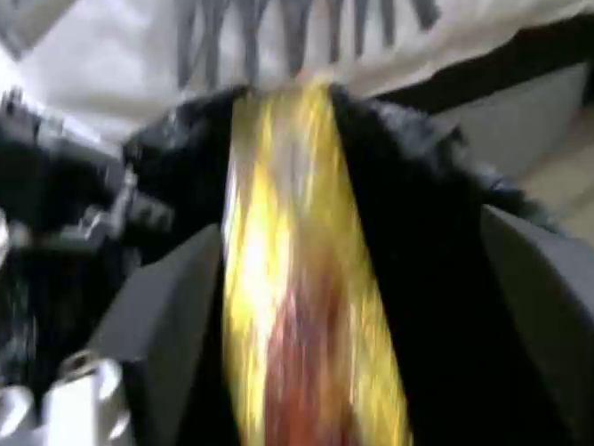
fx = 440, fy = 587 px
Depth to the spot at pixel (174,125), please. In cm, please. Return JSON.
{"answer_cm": 24.8}

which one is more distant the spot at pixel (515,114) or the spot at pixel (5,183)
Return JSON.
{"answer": "spot at pixel (515,114)"}

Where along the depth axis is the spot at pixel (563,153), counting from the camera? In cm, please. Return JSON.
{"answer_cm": 119.4}

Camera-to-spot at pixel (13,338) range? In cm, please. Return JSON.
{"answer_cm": 20.3}

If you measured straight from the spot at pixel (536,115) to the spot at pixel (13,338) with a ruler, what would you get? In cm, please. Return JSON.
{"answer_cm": 115.3}

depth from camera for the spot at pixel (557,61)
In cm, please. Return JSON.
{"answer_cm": 106.9}

